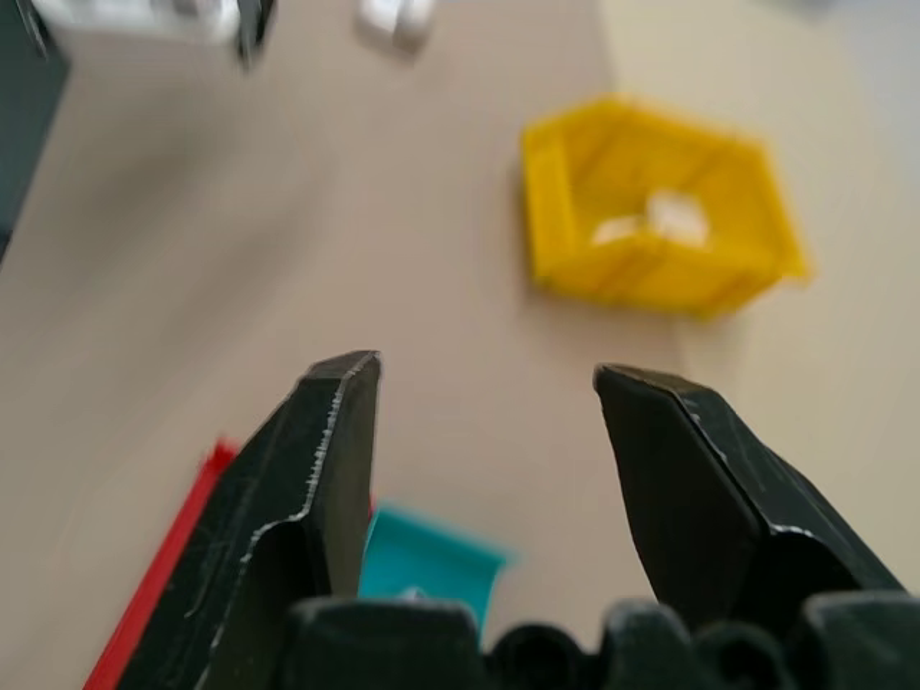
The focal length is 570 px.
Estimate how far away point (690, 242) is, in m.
0.35
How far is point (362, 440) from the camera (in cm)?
8.0
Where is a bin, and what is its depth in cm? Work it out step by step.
Position in the image: (598, 158)
Endpoints: (526, 189), (792, 225)
Apparent size = sqrt((792 - 526)^2 + (225 - 189)^2) = 268 px
Real size ≈ 18.6 cm
Distance = focal length * real size / apparent size = 570 * 18.6 / 268 = 39.6 cm
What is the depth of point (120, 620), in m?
0.21
